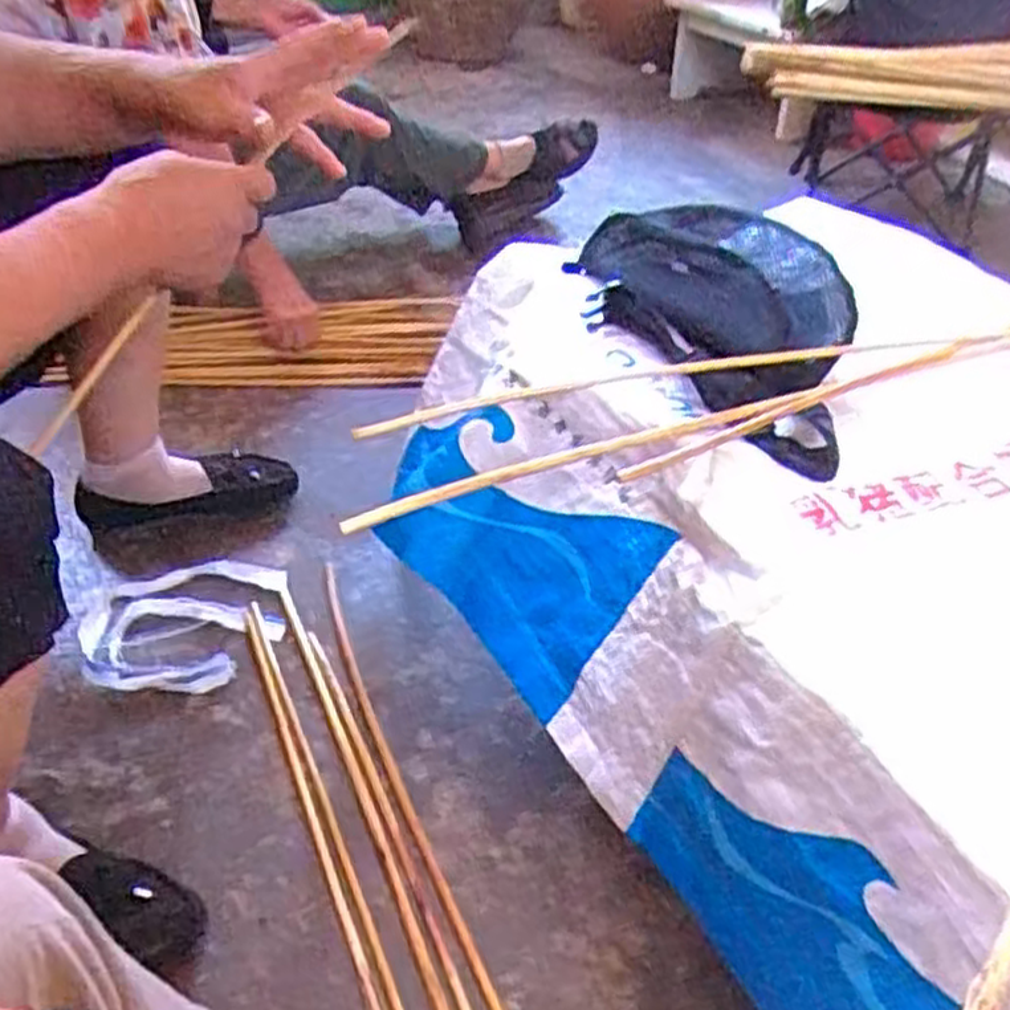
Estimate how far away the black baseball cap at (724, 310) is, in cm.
78.5
